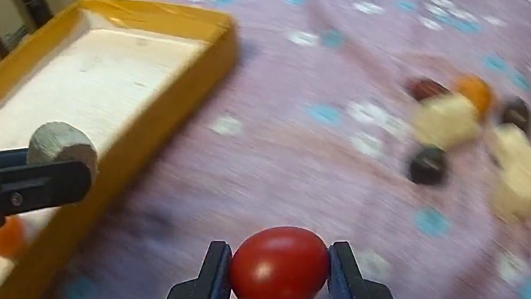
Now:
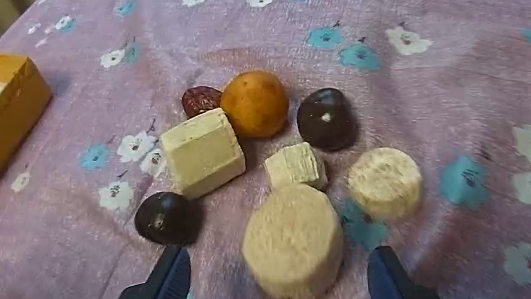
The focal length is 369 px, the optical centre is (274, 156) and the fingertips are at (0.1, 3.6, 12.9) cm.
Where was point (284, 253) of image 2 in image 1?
out of view
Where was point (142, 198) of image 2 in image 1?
[395, 149]
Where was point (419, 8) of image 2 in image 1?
out of view
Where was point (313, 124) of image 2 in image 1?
[514, 118]
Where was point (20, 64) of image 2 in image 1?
[226, 20]
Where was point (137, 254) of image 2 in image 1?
[396, 190]
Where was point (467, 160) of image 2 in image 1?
out of view
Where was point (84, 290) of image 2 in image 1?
[344, 216]
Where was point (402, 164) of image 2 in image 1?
out of view
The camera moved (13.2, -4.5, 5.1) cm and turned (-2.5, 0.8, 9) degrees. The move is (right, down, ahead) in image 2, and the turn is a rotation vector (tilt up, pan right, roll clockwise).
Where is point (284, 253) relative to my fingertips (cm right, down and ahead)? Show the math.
In image 1: out of view, so can't triangulate
Estimated depth ≈ 11.4 cm
Right of the camera = (x − centre x) × depth / focal length = (284 − 274) × 11.4 / 369 = 0.3 cm
Down from the camera = (y − centre y) × depth / focal length = (253 − 156) × 11.4 / 369 = 3.0 cm
From the fingertips = (right, down, depth) − fingertips = (0.3, 3.0, 11.4) − (0.1, 3.6, 12.9) = (0.2, -0.6, -1.5) cm
Would the fingertips close on that exact spot? yes
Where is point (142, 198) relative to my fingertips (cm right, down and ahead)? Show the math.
In image 1: (395, 149)
Lens distortion: small
Without the rotation = (395, 149) rotated by (2.5, -0.8, -9) degrees = (386, 115)
Disparity in x = 386 − 142 = 244 px
Pixels from centre = 386 − 274 = 112 px
Depth = (focal length × move right − pixels from centre × move ahead) / disparity = (369 × 13.2 − 112 × 5.1) / 244 = (4870.8 − 571.2) / 244 = 4299.6 / 244 = 17.6 cm
Right of the camera ≈ -6.7 cm
Down from the camera ≈ 2.1 cm
From the fingertips = (right, down, depth) − fingertips = (-6.7, 2.1, 17.6) − (0.1, 3.6, 12.9) = (-6.8, -1.5, 4.7) cm
Would the fingertips close on that exact spot? no
